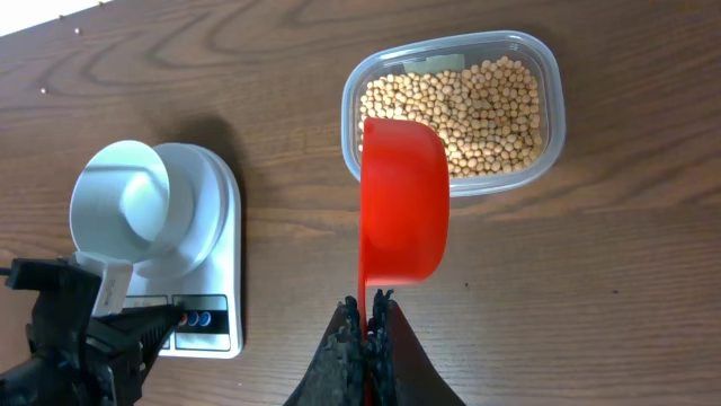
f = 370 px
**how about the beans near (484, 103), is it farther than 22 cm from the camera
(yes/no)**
Yes.

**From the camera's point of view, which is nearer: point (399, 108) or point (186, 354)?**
Point (399, 108).

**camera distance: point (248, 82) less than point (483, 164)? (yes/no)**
No.

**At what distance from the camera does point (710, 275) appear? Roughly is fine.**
Approximately 27 cm.

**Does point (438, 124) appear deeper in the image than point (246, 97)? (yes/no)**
No.

